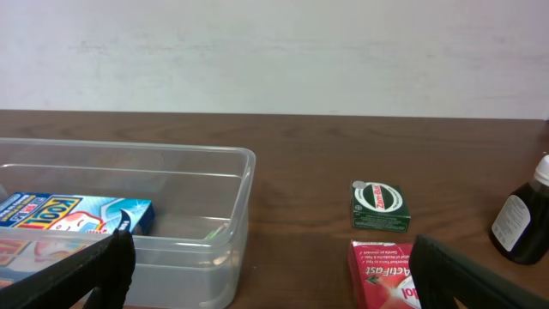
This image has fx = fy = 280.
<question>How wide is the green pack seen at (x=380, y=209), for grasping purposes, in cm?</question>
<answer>6.1 cm.</answer>
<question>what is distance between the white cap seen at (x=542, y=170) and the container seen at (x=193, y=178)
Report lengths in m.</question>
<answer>0.341 m.</answer>
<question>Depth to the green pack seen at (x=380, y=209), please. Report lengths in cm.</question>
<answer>31.6 cm.</answer>
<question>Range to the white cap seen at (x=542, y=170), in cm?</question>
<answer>25.3 cm.</answer>
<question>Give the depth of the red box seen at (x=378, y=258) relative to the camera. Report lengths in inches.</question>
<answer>9.7 in.</answer>
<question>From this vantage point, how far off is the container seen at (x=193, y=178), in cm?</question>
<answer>31.2 cm.</answer>
